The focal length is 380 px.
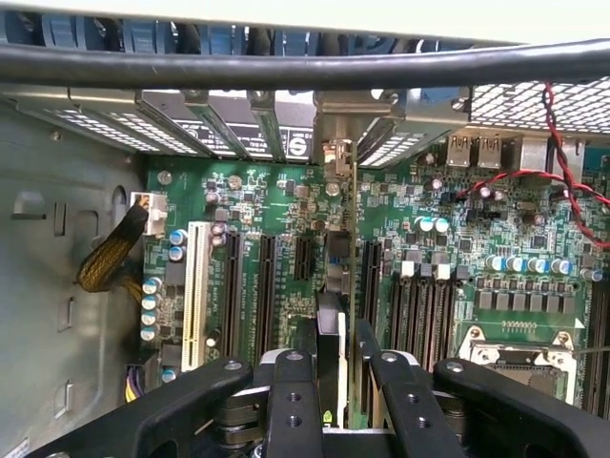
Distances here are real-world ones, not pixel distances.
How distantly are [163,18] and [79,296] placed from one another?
14.9 centimetres

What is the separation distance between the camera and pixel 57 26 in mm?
95

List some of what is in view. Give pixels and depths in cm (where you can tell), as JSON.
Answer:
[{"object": "green motherboard", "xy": [429, 210], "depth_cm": 22.6}, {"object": "gpu", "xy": [331, 286]}]

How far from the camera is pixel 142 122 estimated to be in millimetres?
140

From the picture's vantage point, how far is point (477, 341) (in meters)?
0.228

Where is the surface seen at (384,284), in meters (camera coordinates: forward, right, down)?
(0.227, 0.048, 0.031)

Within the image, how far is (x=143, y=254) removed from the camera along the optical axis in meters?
0.226

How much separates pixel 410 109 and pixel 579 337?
8.16 inches

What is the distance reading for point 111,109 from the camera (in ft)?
0.395

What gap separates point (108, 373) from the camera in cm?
20.6

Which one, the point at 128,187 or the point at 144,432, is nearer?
the point at 144,432

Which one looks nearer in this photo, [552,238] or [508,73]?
[508,73]

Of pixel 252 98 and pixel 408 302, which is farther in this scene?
pixel 408 302

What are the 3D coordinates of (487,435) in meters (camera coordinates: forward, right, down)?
(0.094, 0.046, 0.051)

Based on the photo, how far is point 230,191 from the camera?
22.5 cm

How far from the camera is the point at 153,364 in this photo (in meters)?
0.215

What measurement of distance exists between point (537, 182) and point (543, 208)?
0.025 metres

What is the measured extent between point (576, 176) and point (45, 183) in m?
0.251
